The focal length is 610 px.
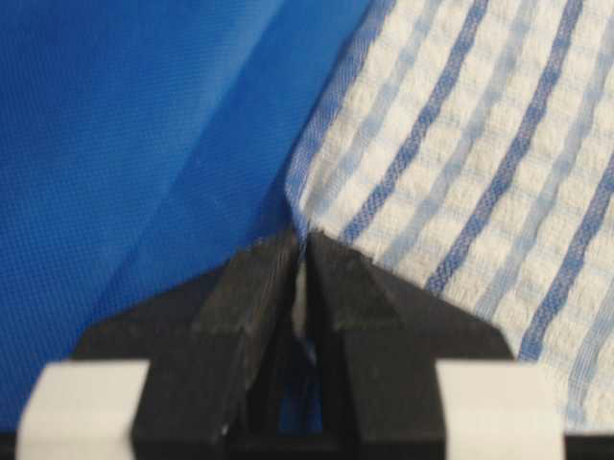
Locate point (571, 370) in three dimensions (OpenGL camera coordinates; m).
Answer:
(0.040, -0.021, -0.088)

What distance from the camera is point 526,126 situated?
16.5 centimetres

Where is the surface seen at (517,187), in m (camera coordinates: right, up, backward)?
(0.058, 0.010, -0.159)

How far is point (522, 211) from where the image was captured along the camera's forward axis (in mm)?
157

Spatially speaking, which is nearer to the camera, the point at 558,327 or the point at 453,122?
the point at 558,327

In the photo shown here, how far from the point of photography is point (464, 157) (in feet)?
0.53

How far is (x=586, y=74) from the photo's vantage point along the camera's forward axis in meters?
0.17

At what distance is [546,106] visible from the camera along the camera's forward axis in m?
0.17

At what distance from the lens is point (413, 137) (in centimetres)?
16.3

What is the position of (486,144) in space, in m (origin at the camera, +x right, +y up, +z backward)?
(0.051, 0.022, -0.163)

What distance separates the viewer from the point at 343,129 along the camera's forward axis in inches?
6.31

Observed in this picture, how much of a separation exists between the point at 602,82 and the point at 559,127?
0.02m

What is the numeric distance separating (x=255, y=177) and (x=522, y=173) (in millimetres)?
70

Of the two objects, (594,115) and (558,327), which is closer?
(558,327)

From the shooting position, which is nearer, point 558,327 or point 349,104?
point 558,327

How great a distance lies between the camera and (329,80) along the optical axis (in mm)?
165

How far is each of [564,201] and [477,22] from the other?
0.06 meters

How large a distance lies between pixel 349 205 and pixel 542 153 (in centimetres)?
5.5

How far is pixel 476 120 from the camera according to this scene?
0.546 feet

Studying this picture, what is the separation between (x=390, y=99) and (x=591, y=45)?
62mm

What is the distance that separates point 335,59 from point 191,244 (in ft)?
0.21
